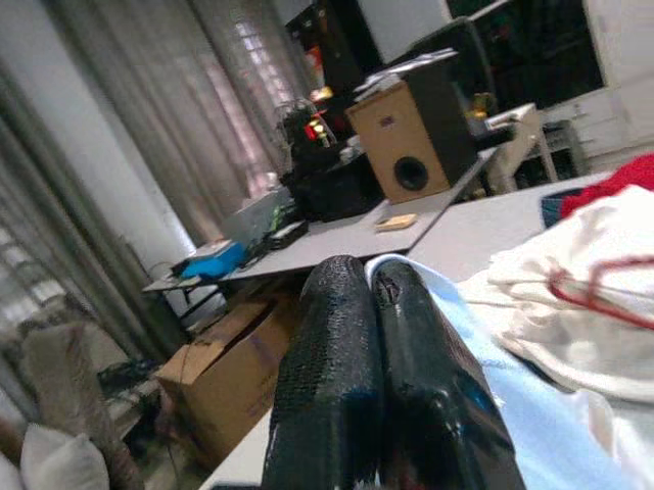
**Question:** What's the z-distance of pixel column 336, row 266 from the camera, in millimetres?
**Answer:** 86 millimetres

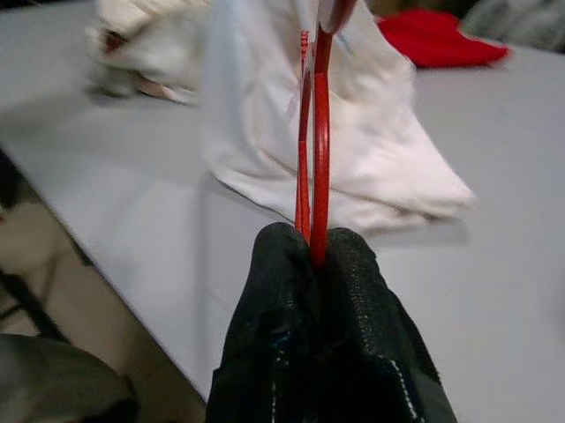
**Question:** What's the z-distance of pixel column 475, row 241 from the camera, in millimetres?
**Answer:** 264 millimetres

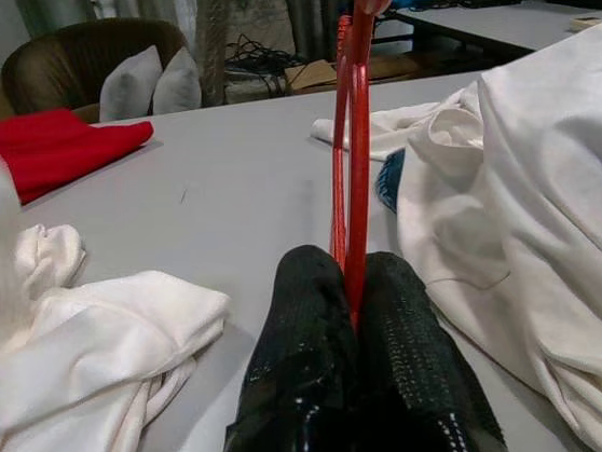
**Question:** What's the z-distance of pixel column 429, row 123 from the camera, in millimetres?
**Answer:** 310 millimetres

